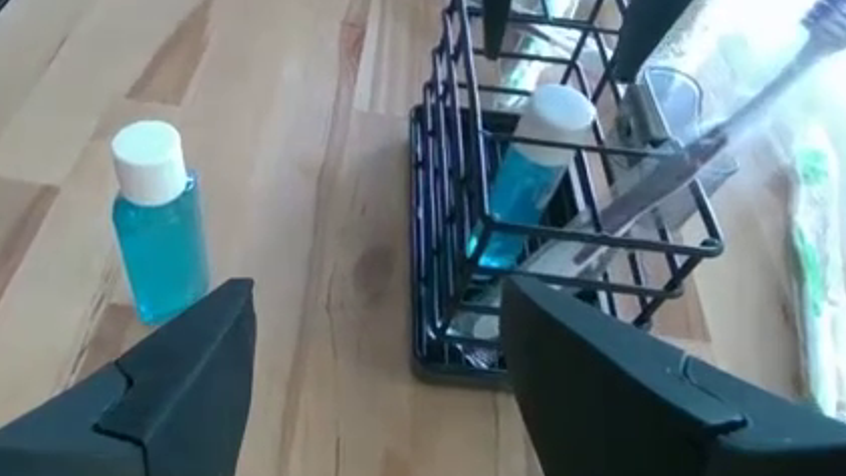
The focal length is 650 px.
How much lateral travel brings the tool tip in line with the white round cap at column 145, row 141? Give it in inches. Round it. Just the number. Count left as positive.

3

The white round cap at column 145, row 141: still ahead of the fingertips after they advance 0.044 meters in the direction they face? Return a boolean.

True

